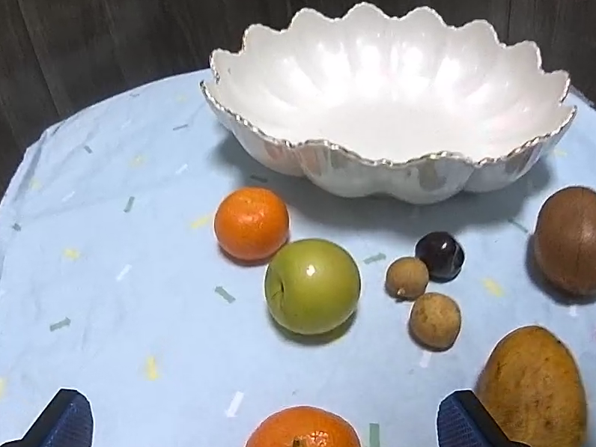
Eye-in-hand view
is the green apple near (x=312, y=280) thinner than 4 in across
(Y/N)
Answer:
Y
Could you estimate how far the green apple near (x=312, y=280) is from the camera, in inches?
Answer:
8.2 in
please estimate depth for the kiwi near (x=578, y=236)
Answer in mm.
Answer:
198 mm
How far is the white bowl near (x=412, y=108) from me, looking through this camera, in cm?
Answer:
37.2 cm
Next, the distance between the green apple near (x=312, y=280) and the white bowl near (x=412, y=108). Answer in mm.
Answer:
244 mm
